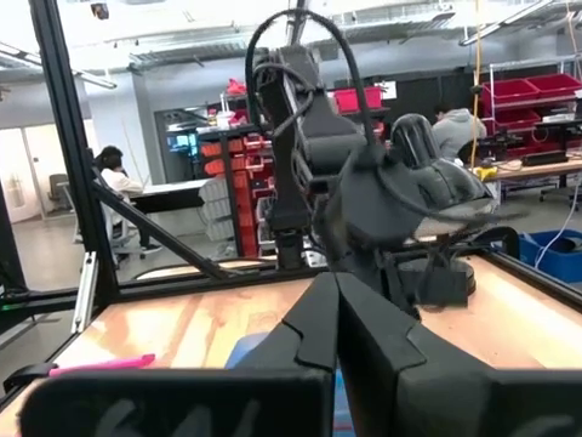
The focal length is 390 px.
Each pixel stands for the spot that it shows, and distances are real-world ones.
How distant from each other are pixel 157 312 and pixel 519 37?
5387mm

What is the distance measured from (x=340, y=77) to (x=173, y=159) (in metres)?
2.228

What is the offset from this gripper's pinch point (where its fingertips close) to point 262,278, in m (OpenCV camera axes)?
(-0.066, 0.095, 0.639)

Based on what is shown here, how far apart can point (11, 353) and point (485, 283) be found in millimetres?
2714

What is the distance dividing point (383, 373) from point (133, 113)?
5175 mm

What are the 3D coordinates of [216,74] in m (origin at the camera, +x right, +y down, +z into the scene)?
(-0.910, -1.754, 4.818)

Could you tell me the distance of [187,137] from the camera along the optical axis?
190.38 inches

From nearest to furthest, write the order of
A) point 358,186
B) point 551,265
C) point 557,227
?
point 358,186
point 551,265
point 557,227

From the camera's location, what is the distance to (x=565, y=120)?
3258 millimetres

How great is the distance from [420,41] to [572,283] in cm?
328.3

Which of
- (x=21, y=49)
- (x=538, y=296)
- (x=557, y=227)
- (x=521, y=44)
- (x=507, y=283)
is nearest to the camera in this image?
(x=538, y=296)

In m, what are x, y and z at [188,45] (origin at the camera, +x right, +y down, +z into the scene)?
(-1.207, -2.037, 4.649)

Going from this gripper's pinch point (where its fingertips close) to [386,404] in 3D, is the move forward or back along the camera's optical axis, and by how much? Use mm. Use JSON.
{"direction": "back", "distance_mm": 45}

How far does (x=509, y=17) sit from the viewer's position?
4414 millimetres

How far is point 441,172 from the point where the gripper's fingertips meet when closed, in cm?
42.0

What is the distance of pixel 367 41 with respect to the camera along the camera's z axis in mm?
4523

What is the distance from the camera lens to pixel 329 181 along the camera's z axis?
34.4 cm

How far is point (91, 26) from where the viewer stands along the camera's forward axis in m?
4.298

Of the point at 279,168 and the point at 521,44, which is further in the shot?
the point at 521,44

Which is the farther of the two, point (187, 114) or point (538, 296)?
point (187, 114)

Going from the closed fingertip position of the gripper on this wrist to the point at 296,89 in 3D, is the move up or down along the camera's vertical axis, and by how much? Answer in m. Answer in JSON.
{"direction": "up", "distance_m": 0.164}

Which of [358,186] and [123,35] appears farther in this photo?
[123,35]

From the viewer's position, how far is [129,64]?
183.73 inches

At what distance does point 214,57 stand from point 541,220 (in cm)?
389.5

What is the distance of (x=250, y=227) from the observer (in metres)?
2.459

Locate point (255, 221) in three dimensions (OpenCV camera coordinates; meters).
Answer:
(-0.221, 0.018, 2.450)

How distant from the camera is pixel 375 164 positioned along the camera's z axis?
291mm
